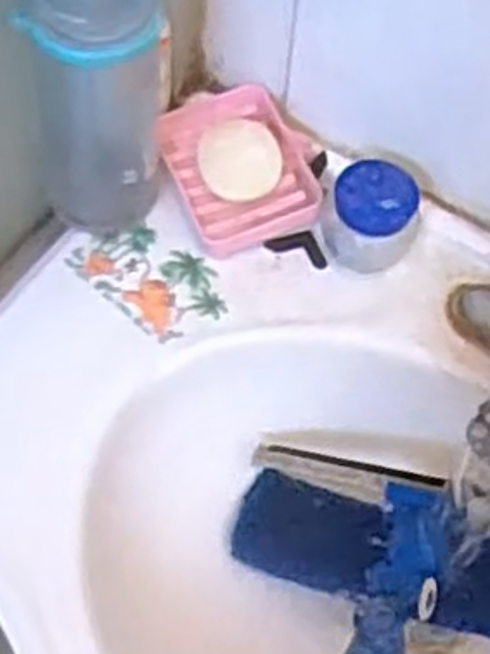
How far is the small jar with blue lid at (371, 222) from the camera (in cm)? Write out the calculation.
Edges: (370, 158), (370, 273)
Physical size: about 6.9 cm
Size in pixels = 273 - 158 = 115 px
Focal length: about 1160 px
Distance from the camera = focal length * physical size / size in pixels = 1160 * 6.9 / 115 = 69.6 cm
